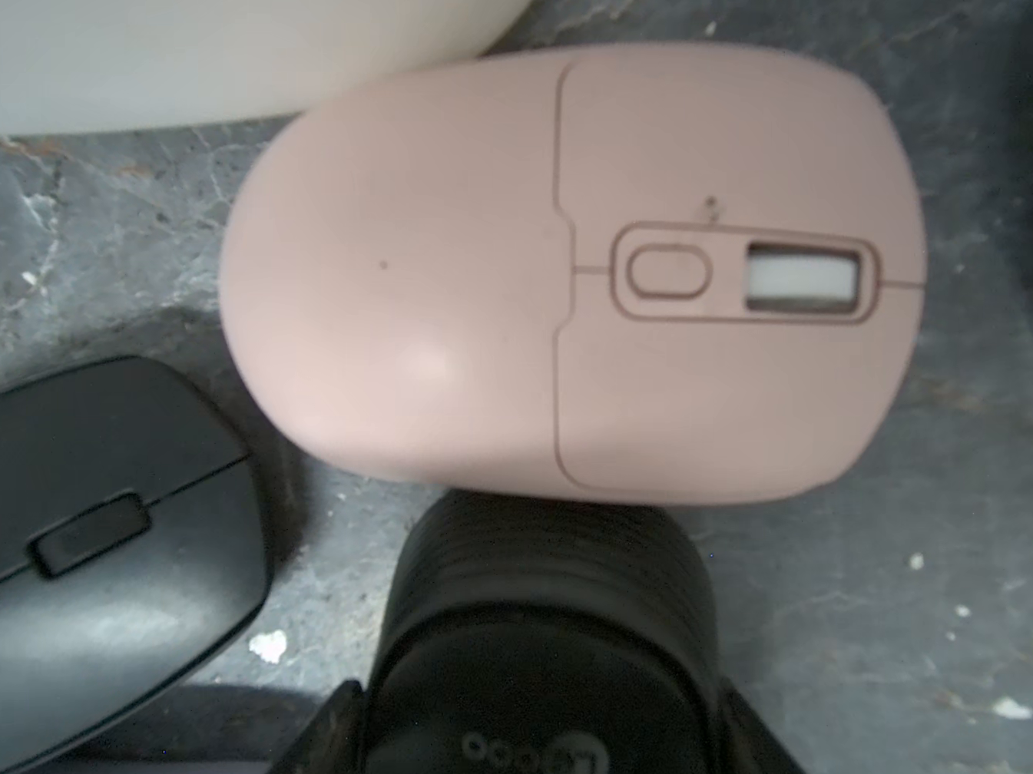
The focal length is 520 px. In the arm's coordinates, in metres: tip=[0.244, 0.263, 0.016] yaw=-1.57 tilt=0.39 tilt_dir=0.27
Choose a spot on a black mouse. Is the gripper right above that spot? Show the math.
Black mouse: at (47, 565)
Going straight down, the gripper lands at: (543, 705)
Error right in the image: about -0.079 m
Error up in the image: about 0.028 m
Image right, in the arm's axes = (cos(yaw), sin(yaw)) = (cos(-1.57), sin(-1.57)) = (0.001, -1.000)
Image up, in the arm's axes = (-sin(yaw), cos(yaw)) = (1.000, 0.001)
Move = error right * image right + error up * image up = -0.079 * (0.001, -1.000) + 0.028 * (1.000, 0.001) = (0.028, 0.079) m
New position = tip + move = (0.244, 0.263) + (0.028, 0.079) = (0.272, 0.342) m
Distance to move = sqrt(0.028^2 + 0.079^2) = 0.084 m
Lined up (within 0.02 m)? 0.084 >= 0.02, so no
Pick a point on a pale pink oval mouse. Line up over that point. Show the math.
Pale pink oval mouse: at (574, 267)
Going straight down, the gripper lands at: (543, 705)
Error right in the image: about 0.007 m
Error up in the image: about 0.069 m
Image right, in the arm's axes = (cos(yaw), sin(yaw)) = (cos(-1.57), sin(-1.57)) = (0.001, -1.000)
Image up, in the arm's axes = (-sin(yaw), cos(yaw)) = (1.000, 0.001)
Move = error right * image right + error up * image up = 0.007 * (0.001, -1.000) + 0.069 * (1.000, 0.001) = (0.069, -0.007) m
New position = tip + move = (0.244, 0.263) + (0.069, -0.007) = (0.313, 0.256) m
Distance to move = sqrt(0.069^2 + (-0.007)^2) = 0.069 m
Lined up already (within 0.02 m)? 0.069 >= 0.02, so no
